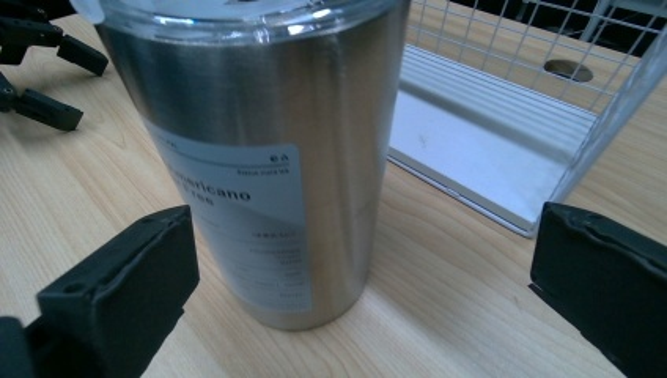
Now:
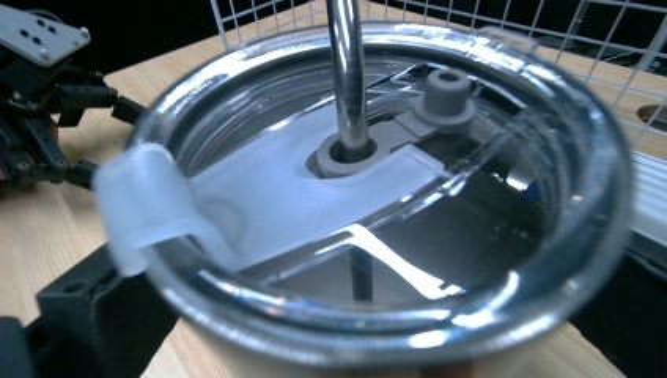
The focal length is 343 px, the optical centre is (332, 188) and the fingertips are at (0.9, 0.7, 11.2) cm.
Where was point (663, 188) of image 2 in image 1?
[543, 114]
